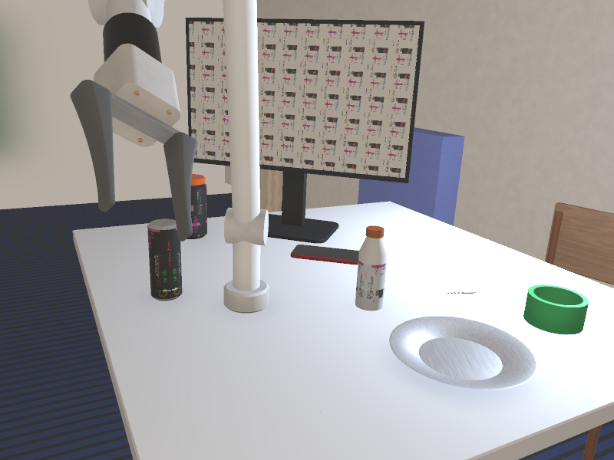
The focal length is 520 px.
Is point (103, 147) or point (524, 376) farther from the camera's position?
point (524, 376)

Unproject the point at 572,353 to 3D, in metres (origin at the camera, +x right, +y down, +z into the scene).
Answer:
(0.396, 0.185, 0.783)

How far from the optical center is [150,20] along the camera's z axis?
0.55 m

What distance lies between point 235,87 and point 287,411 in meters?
0.44

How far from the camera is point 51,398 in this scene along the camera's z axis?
208.4 cm

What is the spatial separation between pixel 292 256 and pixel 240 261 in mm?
286

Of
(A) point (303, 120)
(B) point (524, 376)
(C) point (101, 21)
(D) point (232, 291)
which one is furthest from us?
(A) point (303, 120)

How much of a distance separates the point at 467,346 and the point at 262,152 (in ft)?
2.36

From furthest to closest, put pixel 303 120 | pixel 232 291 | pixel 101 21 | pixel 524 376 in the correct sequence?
pixel 303 120, pixel 232 291, pixel 524 376, pixel 101 21

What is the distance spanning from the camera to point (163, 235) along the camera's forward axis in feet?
2.83

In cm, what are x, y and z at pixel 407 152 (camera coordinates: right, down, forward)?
(22.8, -17.7, 119.2)

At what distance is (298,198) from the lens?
1.31m

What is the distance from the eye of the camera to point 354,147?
1.22 meters

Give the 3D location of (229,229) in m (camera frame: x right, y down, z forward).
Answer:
(-0.124, -0.001, 0.833)

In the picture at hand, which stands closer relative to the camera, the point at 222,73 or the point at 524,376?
the point at 524,376

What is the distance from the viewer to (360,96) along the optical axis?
1189 mm

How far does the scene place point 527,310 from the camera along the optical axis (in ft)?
2.88

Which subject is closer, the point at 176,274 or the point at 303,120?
the point at 176,274

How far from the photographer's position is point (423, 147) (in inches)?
100.60

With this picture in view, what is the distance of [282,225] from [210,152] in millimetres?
262

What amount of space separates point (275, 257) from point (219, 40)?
0.54 m

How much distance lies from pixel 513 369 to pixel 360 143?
658 millimetres

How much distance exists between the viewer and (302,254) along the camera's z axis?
44.45 inches
